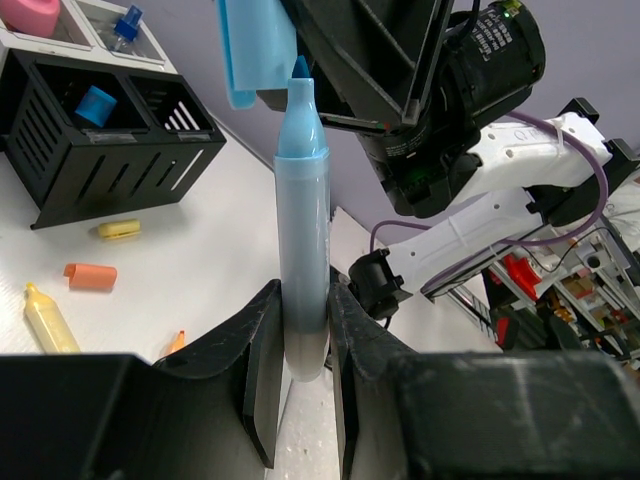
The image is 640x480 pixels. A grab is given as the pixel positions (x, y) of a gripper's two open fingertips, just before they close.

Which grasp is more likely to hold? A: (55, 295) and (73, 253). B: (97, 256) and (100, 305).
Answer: B

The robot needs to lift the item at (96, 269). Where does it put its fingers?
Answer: [[78, 300], [90, 258]]

